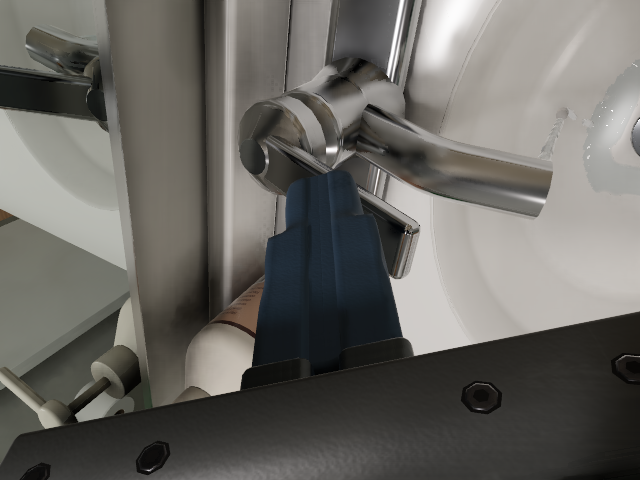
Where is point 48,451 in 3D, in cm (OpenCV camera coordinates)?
(-3.9, 3.1, 7.0)

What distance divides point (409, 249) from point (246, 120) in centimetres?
10.0

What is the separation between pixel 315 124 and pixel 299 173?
0.031 metres

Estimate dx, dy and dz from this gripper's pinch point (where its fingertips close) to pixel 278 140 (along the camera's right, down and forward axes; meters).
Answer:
(-0.020, -0.032, 0.045)

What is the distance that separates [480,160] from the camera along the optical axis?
205 mm

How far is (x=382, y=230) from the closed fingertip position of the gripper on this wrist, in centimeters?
1.9

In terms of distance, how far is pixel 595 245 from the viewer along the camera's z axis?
0.366 metres

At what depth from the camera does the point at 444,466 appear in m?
0.053

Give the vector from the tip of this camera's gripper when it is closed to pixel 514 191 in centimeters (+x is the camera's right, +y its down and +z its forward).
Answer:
(7.9, -1.2, 5.0)

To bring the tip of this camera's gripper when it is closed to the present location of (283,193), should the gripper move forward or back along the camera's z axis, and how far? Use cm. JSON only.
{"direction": "forward", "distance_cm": 4.9}

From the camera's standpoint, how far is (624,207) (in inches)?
14.09

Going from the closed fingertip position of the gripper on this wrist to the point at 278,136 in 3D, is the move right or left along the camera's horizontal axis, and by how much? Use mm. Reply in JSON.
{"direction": "left", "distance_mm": 20}

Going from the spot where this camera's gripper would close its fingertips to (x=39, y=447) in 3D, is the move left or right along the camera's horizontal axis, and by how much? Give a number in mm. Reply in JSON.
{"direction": "left", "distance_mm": 44}

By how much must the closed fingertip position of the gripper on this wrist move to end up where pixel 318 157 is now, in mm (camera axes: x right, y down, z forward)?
(-4, -27, 56)

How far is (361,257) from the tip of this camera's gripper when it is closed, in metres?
0.050

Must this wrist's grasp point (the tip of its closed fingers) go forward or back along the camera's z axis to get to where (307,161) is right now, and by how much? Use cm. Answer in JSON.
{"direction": "forward", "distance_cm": 3.1}

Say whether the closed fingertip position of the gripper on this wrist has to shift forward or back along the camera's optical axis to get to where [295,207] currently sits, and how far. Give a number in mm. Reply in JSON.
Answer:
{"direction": "back", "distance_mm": 22}

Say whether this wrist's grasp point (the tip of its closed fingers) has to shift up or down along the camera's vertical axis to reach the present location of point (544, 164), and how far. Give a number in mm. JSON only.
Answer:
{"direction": "up", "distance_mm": 23}

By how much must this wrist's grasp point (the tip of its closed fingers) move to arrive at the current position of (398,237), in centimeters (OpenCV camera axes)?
(2.2, 0.8, 0.1)
